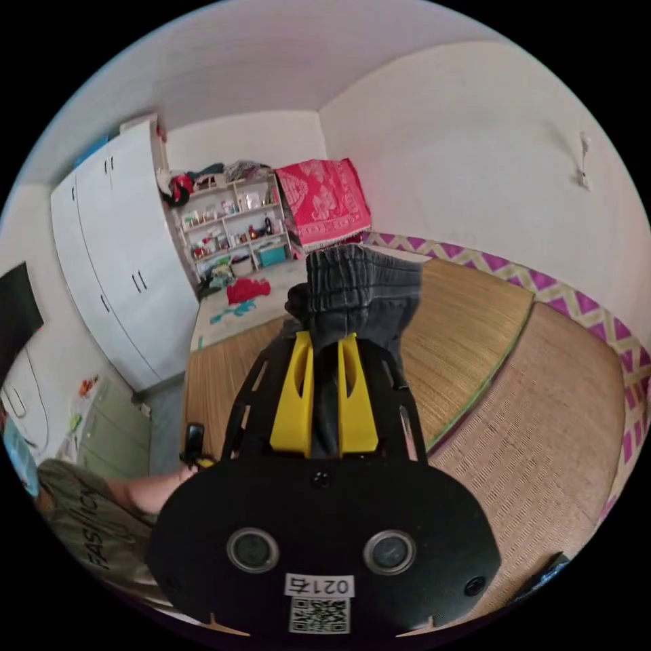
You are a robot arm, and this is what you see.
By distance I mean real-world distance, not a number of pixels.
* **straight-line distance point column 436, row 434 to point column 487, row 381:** 0.34 metres
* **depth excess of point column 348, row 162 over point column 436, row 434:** 1.46 metres
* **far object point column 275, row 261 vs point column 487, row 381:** point column 275, row 261
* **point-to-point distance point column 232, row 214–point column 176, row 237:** 0.77 metres
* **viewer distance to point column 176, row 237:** 1.56 metres
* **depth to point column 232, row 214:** 2.00 metres
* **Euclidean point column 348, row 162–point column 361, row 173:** 0.26 metres
